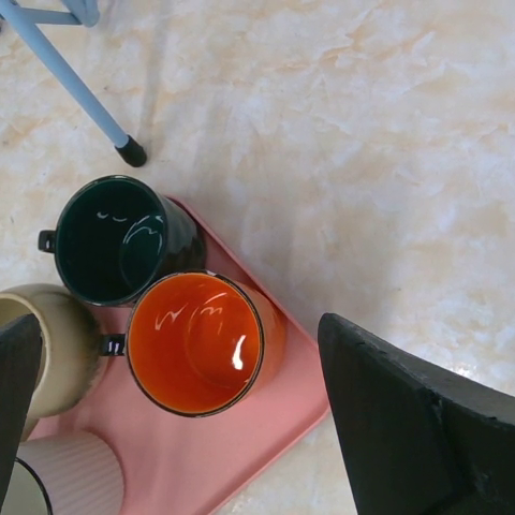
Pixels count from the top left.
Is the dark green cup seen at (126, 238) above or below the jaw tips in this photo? above
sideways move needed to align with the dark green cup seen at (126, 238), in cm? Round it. left 5
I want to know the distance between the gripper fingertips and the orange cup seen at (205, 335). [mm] 209
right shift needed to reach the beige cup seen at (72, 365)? no
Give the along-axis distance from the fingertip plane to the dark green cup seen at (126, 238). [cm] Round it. 19
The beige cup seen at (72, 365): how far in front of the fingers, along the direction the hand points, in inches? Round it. 3
